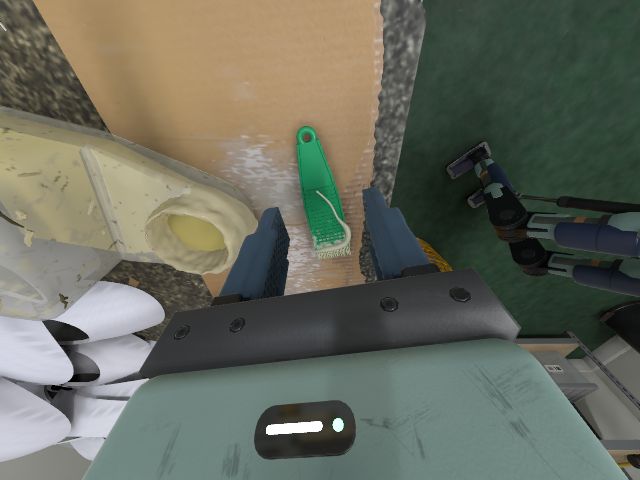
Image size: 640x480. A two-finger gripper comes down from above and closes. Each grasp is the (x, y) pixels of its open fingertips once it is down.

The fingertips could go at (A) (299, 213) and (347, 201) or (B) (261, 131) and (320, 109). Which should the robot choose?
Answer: A

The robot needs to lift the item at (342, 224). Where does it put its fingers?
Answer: [[292, 208], [352, 195]]

